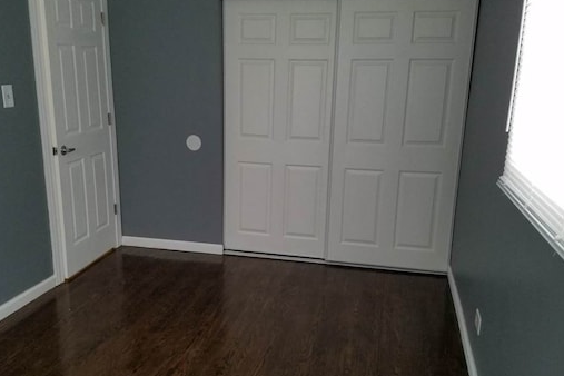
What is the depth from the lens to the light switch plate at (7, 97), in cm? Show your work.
Opposite edges: (6, 84), (9, 108)
Actual size across the view ≈ 14.2 cm
Size in pixels = √((9 − 6)² + (108 − 84)²) = 24 px
Focal length ≈ 470 px
Depth = focal length × actual size / size in pixels = 470 × 14.2 / 24 = 278.1 cm
